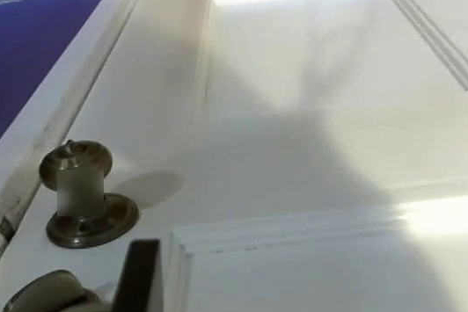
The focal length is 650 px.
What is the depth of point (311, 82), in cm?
72.5
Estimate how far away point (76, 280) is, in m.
0.398
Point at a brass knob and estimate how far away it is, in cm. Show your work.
Location: (98, 215)
Edge pixels: (56, 149), (103, 243)
Span in the image = √((103 − 56)² + (243 − 149)²) = 105 px
Actual span ≈ 7.6 cm
Distance = focal length × actual span ÷ span in the image = 650 × 7.6 ÷ 105 = 47.0 cm
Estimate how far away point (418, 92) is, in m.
0.650
